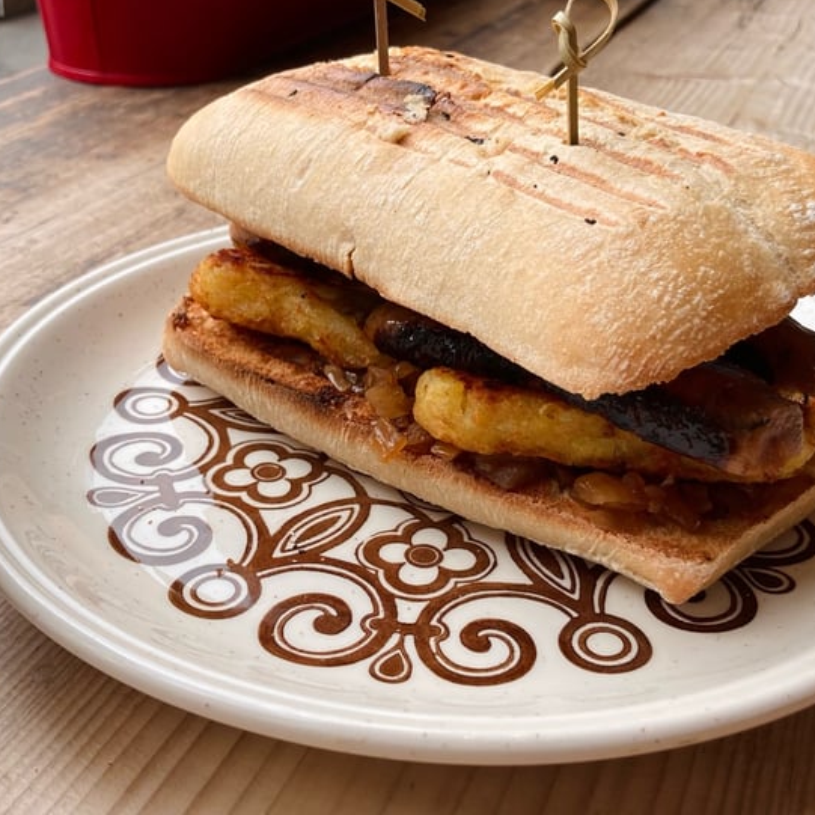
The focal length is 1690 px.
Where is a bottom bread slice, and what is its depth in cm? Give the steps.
Location: (476, 497)
Endpoints: (163, 353), (778, 534)
Span in pixels = sqrt((778 - 163)^2 + (534 - 353)^2) = 641 px
Actual span ≈ 15.2 cm
Depth = focal length * actual span / span in pixels = 1690 * 15.2 / 641 = 40.1 cm
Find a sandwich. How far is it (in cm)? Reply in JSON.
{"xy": [531, 306], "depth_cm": 37.8}
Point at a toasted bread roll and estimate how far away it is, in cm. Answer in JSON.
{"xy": [531, 211], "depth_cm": 38.9}
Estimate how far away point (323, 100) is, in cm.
44.3
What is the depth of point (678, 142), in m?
0.414
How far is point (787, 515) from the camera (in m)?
0.390
